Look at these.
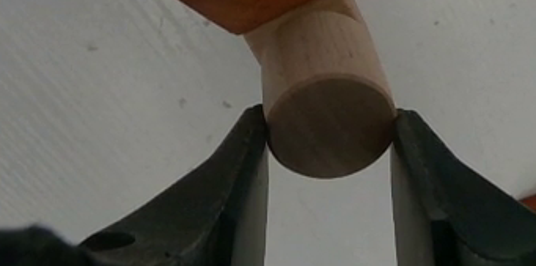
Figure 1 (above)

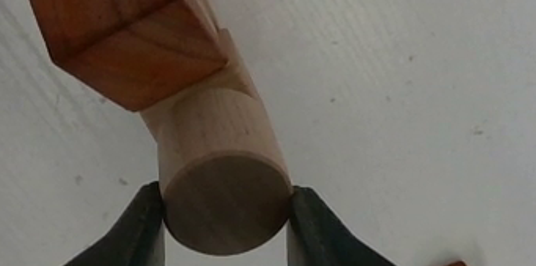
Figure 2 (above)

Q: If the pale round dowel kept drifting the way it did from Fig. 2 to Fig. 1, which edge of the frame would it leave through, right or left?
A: right
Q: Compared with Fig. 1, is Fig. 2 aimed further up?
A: yes
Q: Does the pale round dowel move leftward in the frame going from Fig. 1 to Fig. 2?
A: yes
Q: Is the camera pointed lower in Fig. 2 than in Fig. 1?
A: no
